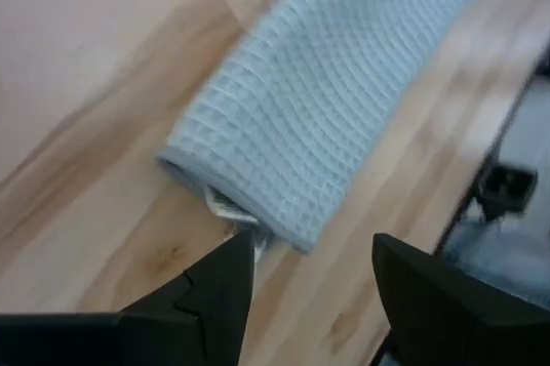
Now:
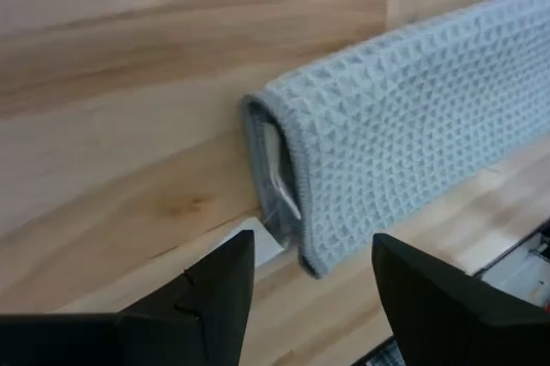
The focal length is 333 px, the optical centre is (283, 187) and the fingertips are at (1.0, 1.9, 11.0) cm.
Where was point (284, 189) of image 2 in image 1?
[229, 210]
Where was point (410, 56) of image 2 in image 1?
[271, 45]
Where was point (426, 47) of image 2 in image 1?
[279, 31]
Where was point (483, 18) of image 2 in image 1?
out of view
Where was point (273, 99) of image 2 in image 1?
[173, 151]
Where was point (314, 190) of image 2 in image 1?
[254, 195]
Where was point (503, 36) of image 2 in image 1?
out of view
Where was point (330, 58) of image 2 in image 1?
[204, 90]
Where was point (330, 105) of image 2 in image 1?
[220, 129]
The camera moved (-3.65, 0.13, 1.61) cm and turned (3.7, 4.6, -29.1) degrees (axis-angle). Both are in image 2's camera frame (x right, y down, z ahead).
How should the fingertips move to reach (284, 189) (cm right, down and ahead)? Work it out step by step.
Same point in image 1: (229, 210)
Lens distortion: small
Without the rotation = (229, 210) rotated by (-3.7, -4.6, 29.1) degrees = (192, 195)
Shift in x = 192 - 284 = -92 px
Pixels from centre = 192 - 283 = -91 px
Depth = (focal length × move right - pixels from centre × move ahead) / shift = (333 × (-3.65) - (-91) × 1.61) / (-92) = (-1215.45 - (-146.51)) / (-92) = -1068.94 / (-92) = 11.6 cm
Right of the camera = (x - centre x) × depth / focal length = (284 - 283) × 11.6 / 333 = 0.0 cm
Down from the camera = (y - centre y) × depth / focal length = (189 - 187) × 11.6 / 333 = 0.1 cm
Offset = (right, down, depth) - fingertips = (0.0, 0.1, 11.6) - (1.0, 1.9, 11.0) = (-1.0, -1.8, 0.6) cm
Is that point where the fingertips would close? maybe
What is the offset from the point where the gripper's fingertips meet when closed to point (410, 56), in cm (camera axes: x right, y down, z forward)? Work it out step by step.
Same point in image 1: (271, 45)
Lens distortion: small
Without the rotation = (271, 45) rotated by (-3.7, -4.6, 29.1) degrees = (310, 74)
Shift in x = 310 - 410 = -100 px
Pixels from centre = 310 - 283 = 27 px
Depth = (focal length × move right - pixels from centre × move ahead) / shift = (333 × (-3.65) - 27 × 1.61) / (-100) = (-1215.45 - 43.47) / (-100) = -1258.92 / (-100) = 12.6 cm
Right of the camera = (x - centre x) × depth / focal length = (410 - 283) × 12.6 / 333 = 4.8 cm
Down from the camera = (y - centre y) × depth / focal length = (56 - 187) × 12.6 / 333 = -5.0 cm
Offset = (right, down, depth) - fingertips = (4.8, -5.0, 12.6) - (1.0, 1.9, 11.0) = (3.8, -6.9, 1.6) cm
Is that point where the fingertips would close? no
